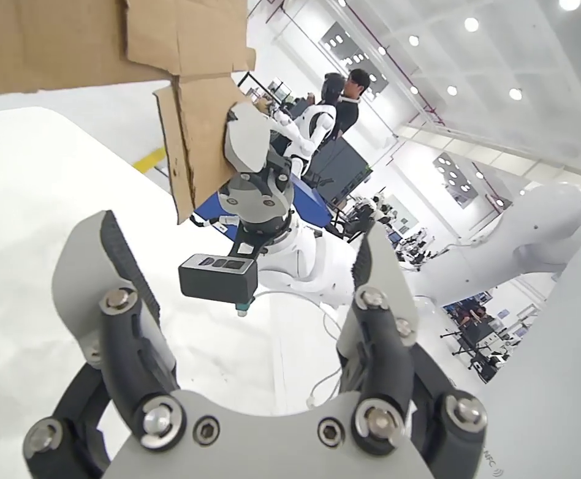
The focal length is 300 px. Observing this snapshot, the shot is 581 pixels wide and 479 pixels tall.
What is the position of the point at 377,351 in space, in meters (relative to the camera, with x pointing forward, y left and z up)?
(0.079, -0.023, -0.029)

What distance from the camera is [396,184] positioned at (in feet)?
20.917

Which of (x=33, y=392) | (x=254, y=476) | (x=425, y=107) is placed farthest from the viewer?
(x=425, y=107)

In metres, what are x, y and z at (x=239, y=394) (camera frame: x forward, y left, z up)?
(0.404, 0.070, -0.214)

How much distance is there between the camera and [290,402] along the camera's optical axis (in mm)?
472

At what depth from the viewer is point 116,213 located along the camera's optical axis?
18.24 inches

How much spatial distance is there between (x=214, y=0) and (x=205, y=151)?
8.7 cm

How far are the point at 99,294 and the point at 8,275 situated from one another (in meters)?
0.304

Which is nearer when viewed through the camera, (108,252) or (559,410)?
(108,252)

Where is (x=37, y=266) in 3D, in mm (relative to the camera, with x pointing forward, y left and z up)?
(302, 285, -32)

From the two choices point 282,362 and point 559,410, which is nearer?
point 559,410

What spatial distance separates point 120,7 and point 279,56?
25.075 ft

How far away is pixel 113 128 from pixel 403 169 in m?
5.717

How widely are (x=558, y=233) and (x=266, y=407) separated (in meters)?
0.500

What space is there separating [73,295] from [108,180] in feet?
1.718

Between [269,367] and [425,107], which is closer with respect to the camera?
[269,367]

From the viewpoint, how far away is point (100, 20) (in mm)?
90

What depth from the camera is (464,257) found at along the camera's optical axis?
20.25 inches

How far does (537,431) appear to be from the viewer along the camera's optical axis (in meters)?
0.314

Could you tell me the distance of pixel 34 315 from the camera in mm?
268

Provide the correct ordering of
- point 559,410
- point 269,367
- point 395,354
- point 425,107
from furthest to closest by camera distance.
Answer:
1. point 425,107
2. point 269,367
3. point 559,410
4. point 395,354

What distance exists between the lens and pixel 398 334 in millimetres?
85

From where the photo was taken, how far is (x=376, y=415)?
0.062 metres
